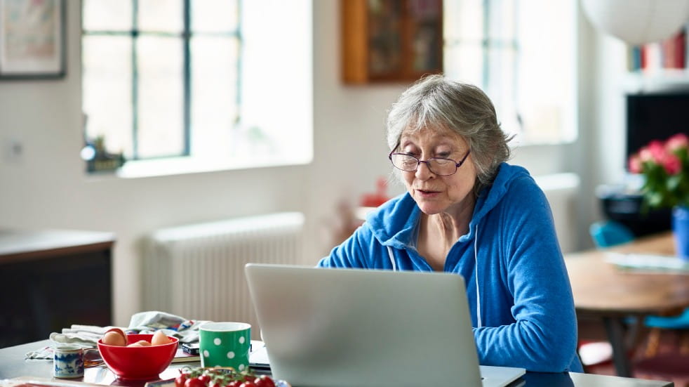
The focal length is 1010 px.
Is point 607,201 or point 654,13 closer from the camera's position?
point 654,13

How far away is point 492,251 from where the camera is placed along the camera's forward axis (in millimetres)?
2082

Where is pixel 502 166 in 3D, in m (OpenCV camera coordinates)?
(0.34, -0.06, 2.16)

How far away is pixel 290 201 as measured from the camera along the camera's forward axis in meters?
5.01

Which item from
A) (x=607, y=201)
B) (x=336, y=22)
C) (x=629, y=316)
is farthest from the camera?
(x=607, y=201)

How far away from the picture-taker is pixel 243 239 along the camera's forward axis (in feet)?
14.9

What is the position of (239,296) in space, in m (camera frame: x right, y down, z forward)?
(-0.48, 0.46, 4.57)

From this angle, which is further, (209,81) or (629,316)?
(209,81)

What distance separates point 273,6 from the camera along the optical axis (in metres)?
5.03

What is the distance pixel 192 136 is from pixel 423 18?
151 cm

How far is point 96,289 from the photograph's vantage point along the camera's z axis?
3.39 meters

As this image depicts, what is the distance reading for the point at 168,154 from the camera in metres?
4.66

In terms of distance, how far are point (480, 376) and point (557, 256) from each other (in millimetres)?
417

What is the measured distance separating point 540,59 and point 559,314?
5.39 m

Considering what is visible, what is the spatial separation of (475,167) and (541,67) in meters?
5.11

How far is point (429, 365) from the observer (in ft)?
5.13

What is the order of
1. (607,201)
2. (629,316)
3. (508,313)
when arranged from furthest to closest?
(607,201) → (629,316) → (508,313)

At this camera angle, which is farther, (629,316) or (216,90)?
(216,90)

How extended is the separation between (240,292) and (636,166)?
71.5 inches

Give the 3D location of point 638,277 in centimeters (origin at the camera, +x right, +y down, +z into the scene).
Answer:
(108, 31, 372)

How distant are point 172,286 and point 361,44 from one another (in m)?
1.68

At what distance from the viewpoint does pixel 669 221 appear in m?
6.20

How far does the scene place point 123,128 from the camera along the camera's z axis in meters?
4.42
